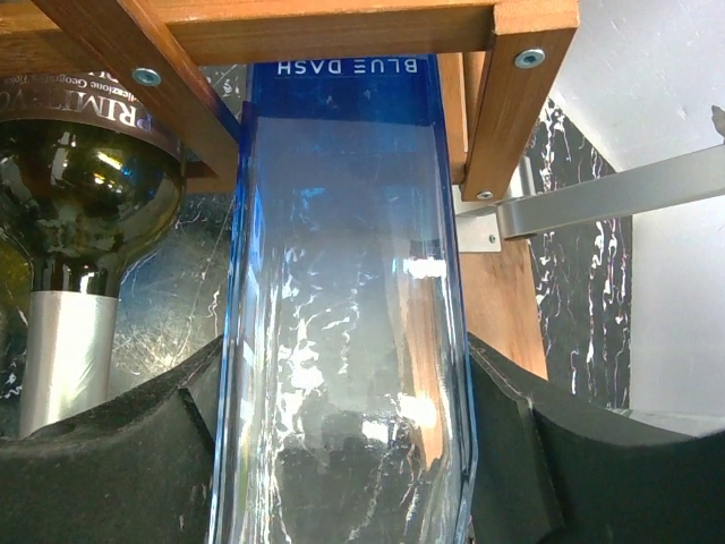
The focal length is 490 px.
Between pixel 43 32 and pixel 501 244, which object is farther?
pixel 501 244

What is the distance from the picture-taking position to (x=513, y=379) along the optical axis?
0.101 meters

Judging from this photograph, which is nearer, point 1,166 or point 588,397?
point 1,166

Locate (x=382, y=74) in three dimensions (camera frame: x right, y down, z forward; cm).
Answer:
(0.6, -5.8, 14.6)

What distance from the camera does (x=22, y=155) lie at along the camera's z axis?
164mm

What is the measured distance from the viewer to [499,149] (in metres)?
0.184

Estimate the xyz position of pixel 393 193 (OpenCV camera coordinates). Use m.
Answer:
(0.008, -0.021, 0.132)

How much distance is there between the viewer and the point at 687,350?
2.155ft

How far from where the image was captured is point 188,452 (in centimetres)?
9.5

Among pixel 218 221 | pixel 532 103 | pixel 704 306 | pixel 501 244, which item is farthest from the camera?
pixel 704 306

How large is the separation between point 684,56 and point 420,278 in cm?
62.1

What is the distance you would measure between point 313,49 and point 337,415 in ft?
0.326

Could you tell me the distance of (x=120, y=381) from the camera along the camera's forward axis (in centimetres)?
26.0

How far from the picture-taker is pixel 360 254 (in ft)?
0.410

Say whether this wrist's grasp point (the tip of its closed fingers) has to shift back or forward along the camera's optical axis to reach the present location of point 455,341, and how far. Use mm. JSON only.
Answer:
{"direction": "back", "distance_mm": 30}

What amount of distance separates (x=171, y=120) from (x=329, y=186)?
6.6cm

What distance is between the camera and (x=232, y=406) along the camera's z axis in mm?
111

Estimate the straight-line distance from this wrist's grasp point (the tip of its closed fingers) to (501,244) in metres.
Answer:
0.371

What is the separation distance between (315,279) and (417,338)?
29 mm

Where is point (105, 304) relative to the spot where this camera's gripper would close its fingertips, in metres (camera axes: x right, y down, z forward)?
(-0.090, -0.009, 0.029)

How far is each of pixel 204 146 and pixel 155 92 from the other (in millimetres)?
36

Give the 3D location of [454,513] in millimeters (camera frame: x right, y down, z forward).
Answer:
(20, 53, 106)

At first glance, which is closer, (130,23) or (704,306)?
(130,23)

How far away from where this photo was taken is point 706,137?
2.126ft

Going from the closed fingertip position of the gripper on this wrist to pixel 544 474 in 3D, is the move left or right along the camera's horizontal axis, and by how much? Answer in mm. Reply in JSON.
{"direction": "right", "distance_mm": 32}

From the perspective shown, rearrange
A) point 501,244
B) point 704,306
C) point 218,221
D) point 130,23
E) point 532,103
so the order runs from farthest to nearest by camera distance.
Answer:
point 704,306
point 501,244
point 218,221
point 532,103
point 130,23

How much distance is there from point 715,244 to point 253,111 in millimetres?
757
